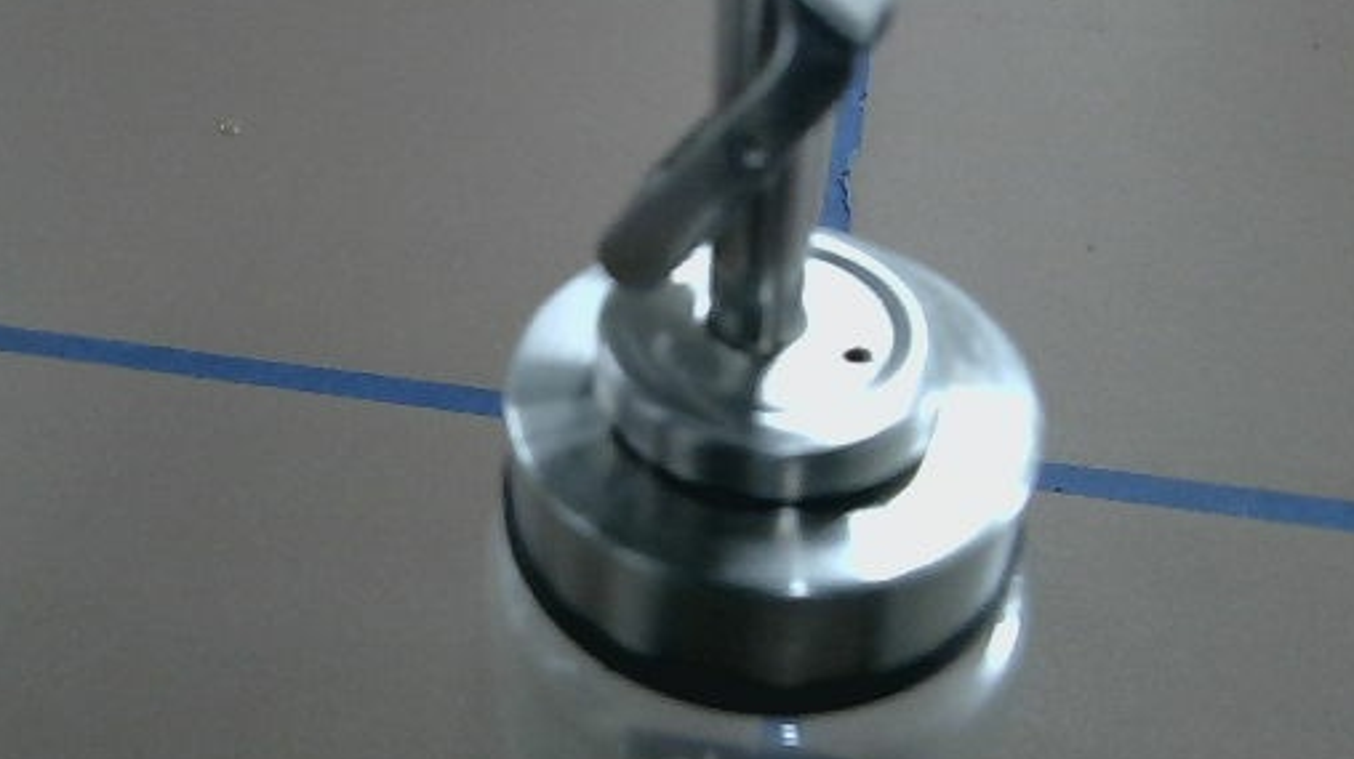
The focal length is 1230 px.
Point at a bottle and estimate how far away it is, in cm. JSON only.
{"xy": [774, 427], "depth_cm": 10.7}
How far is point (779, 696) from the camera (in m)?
0.113
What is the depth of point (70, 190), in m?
0.414
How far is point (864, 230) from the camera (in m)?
0.396
